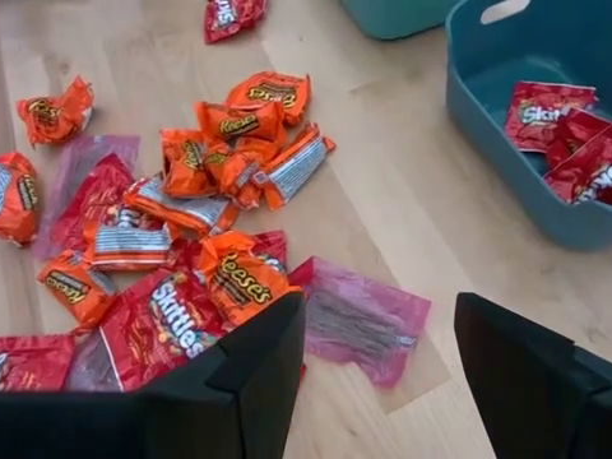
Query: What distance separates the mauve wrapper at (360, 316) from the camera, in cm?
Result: ~27.2 cm
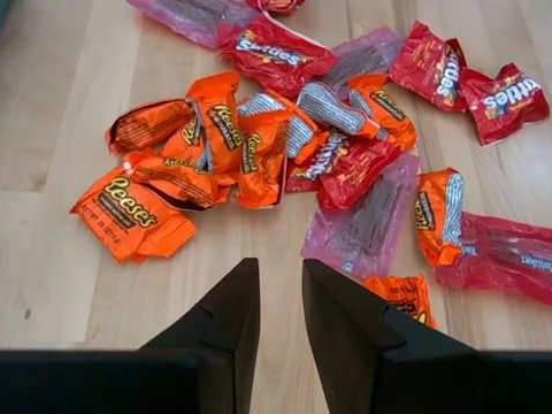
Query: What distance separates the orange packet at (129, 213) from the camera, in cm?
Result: ~23.8 cm
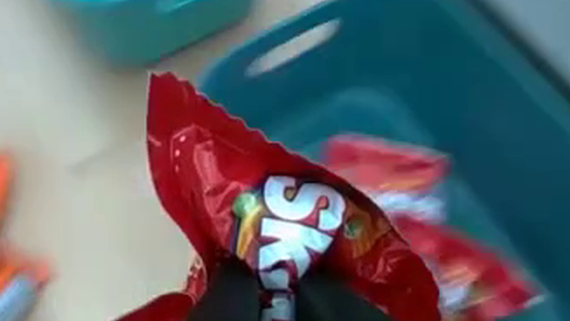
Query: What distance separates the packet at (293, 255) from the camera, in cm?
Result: ~9.5 cm
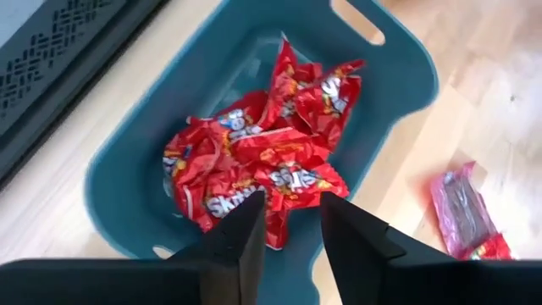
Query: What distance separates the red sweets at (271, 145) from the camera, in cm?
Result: ~19.6 cm
